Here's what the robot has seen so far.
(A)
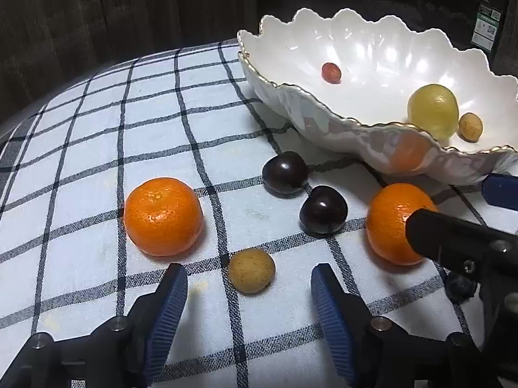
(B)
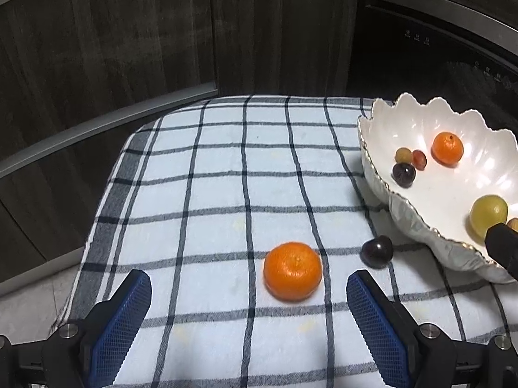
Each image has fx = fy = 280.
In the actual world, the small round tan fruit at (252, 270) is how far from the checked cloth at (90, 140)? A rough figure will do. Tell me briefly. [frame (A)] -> Best guess: 199 millimeters.
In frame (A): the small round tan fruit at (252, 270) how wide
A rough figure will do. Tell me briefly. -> roughly 24 millimeters
